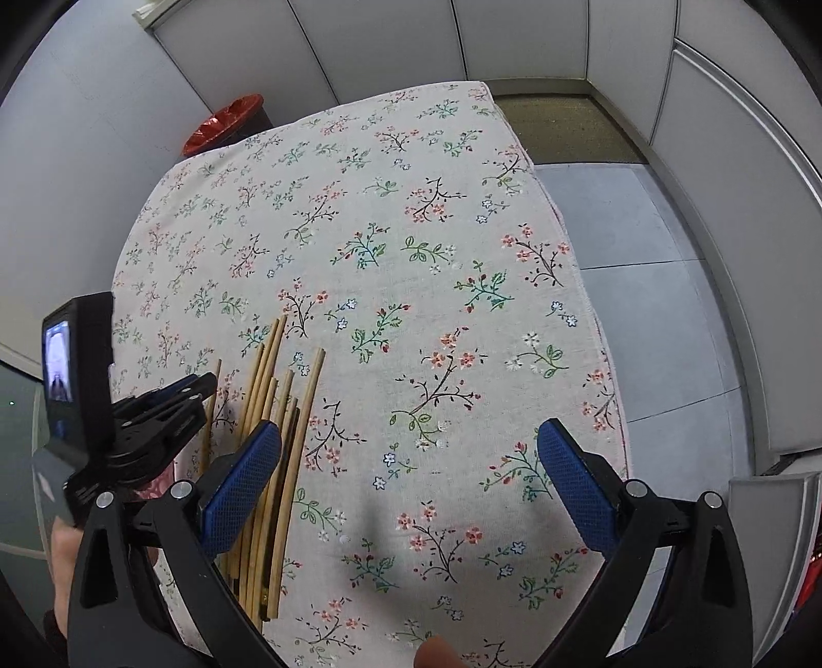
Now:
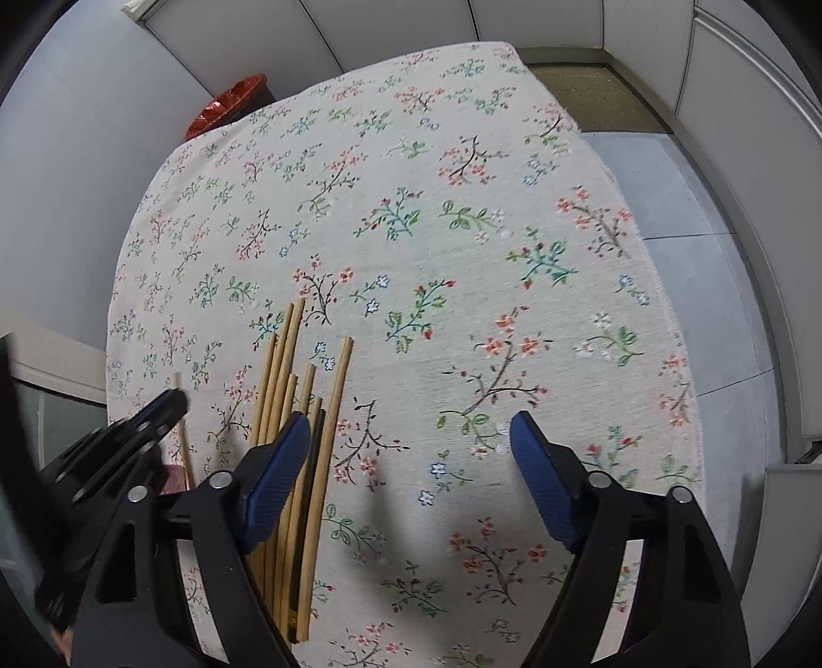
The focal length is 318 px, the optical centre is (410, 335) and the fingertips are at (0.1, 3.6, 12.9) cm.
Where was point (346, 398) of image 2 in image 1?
[317, 398]
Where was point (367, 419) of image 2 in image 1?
[333, 416]
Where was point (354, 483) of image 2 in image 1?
[321, 470]
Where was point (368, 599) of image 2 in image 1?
[330, 575]
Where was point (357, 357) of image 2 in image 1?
[327, 365]
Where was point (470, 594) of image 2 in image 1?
[417, 571]
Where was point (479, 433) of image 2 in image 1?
[423, 429]
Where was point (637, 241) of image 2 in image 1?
[572, 272]
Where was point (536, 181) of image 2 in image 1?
[487, 220]
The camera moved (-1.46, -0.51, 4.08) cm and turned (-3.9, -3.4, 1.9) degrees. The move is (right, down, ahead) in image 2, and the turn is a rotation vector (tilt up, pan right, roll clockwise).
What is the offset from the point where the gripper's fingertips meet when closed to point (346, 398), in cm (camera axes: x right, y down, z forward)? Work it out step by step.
Match in image 1: (317, 398)
Lens distortion: too large to triangulate
Depth ≈ 18.9 cm
Right of the camera = (x - centre x) · depth / focal length = (346 - 410) · 18.9 / 318 = -3.8 cm
Down from the camera = (y - centre y) · depth / focal length = (398 - 335) · 18.9 / 318 = 3.7 cm
Offset = (right, down, depth) - fingertips = (-3.8, 3.7, 18.9) - (0.1, 3.6, 12.9) = (-3.9, 0.1, 6.0) cm
Would the fingertips close on that exact spot? no
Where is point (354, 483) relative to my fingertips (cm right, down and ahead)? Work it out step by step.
Match in image 1: (321, 470)
Lens distortion: small
With the camera's turn undone = (321, 470) rotated by (3.9, 3.4, -1.9) degrees = (347, 446)
Disparity in y = 446 - 483 = -37 px
Pixels from centre = 446 - 335 = 111 px
Depth = (focal length · move down - pixels from centre · move ahead) / disparity = (318 · (-0.51) - 111 · 4.08) / (-37) = (-162.18 - 452.88) / (-37) = -615.06 / (-37) = 16.6 cm
Right of the camera ≈ -3.2 cm
Down from the camera ≈ 8.5 cm
Offset = (right, down, depth) - fingertips = (-3.2, 8.5, 16.6) - (0.1, 3.6, 12.9) = (-3.3, 4.9, 3.7) cm
Would the fingertips close on that exact spot? no
